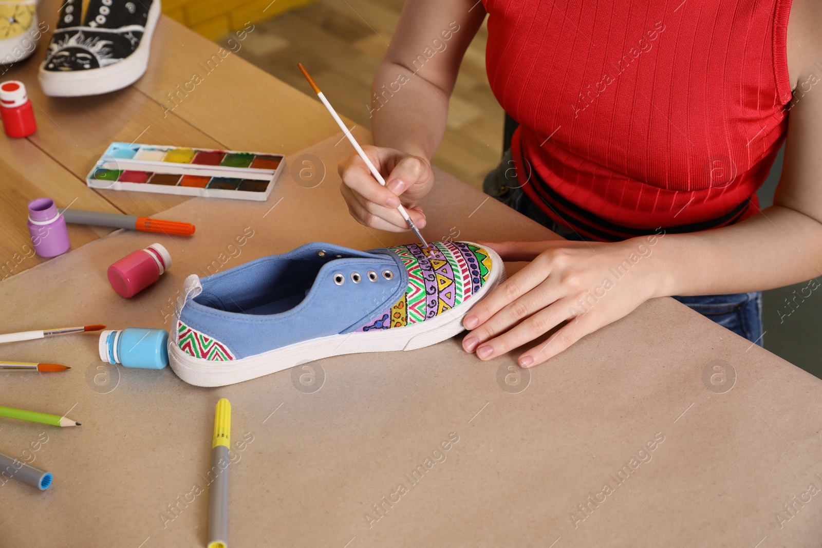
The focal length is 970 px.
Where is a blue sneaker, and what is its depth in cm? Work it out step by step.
Location: (324, 305)
Opposite edges: (168, 340), (504, 271)
Span in the image = sqrt((504 - 168)^2 + (340 - 271)^2) = 343 px
Physical span: about 25.5 cm
Distance = focal length * physical span / span in the image = 970 * 25.5 / 343 = 72.1 cm
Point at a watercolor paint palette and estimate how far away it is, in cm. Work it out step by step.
Location: (186, 171)
Opposite edges: (92, 168), (278, 176)
Span in the image = sqrt((278 - 92)^2 + (176 - 168)^2) = 186 px
Physical span: about 17.1 cm
Distance = focal length * physical span / span in the image = 970 * 17.1 / 186 = 89.2 cm
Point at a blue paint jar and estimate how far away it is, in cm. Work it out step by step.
Location: (135, 347)
Opposite edges: (98, 344), (168, 350)
Span in the image = sqrt((168 - 98)^2 + (350 - 344)^2) = 70 px
Physical span: about 5.1 cm
Distance = focal length * physical span / span in the image = 970 * 5.1 / 70 = 70.7 cm
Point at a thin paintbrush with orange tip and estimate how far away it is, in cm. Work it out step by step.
Location: (359, 149)
Opposite edges: (298, 62), (427, 248)
Span in the image = sqrt((427 - 298)^2 + (248 - 62)^2) = 226 px
Physical span: about 17.8 cm
Distance = focal length * physical span / span in the image = 970 * 17.8 / 226 = 76.4 cm
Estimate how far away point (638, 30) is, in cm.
80.0
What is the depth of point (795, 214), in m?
0.796
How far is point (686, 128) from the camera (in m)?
0.796
